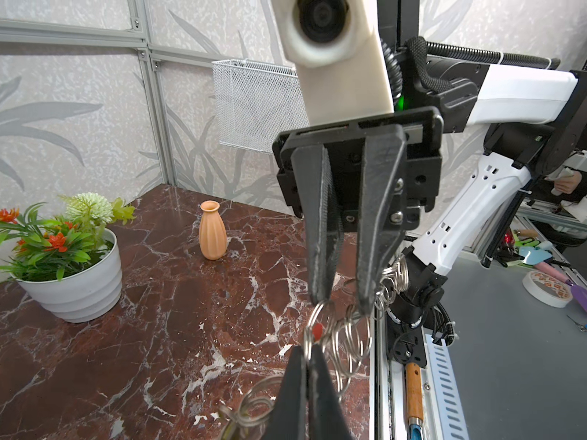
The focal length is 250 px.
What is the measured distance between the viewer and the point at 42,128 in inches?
21.24

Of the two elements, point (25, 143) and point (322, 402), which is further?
point (25, 143)

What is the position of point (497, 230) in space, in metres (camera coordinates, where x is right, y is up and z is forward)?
(0.546, -0.027, 0.627)

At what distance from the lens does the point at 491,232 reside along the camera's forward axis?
64.9 centimetres

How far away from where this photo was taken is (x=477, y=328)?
0.501 meters

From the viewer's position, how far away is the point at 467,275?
62.7 centimetres

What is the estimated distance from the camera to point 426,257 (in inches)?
16.30

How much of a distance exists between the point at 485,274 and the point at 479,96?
1.908 feet

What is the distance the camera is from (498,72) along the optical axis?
0.232 meters

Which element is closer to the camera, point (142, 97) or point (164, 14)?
point (164, 14)

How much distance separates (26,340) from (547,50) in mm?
1081

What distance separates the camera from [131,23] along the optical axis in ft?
2.160

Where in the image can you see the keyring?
[351,334]

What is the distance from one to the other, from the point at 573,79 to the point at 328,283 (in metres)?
0.404

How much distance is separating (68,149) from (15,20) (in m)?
0.224

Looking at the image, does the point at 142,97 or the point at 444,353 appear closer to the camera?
the point at 444,353

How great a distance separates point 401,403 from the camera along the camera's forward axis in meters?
0.383

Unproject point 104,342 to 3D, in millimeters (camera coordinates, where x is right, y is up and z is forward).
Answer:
(-312, -189, 429)

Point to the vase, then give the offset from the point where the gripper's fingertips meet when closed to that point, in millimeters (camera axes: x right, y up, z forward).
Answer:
(212,232), offset (-181, 25, 462)
